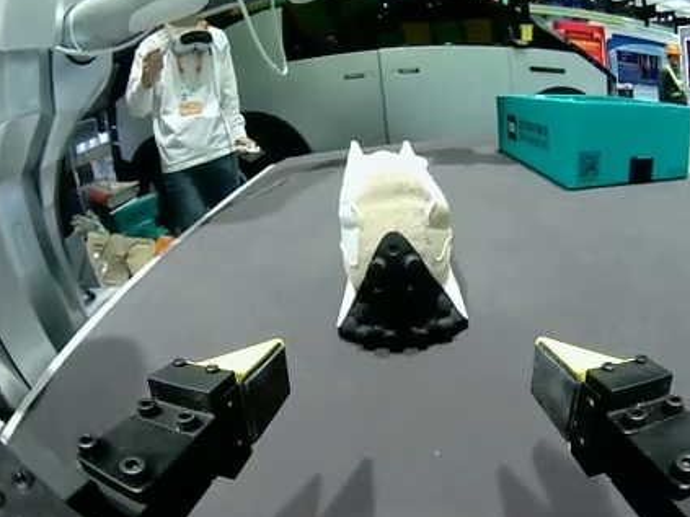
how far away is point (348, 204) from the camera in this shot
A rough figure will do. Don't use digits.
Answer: twenty-two centimetres
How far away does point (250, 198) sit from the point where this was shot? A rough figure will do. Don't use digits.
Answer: sixty-nine centimetres
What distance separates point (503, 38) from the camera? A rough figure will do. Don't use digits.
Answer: two hundred fifteen centimetres
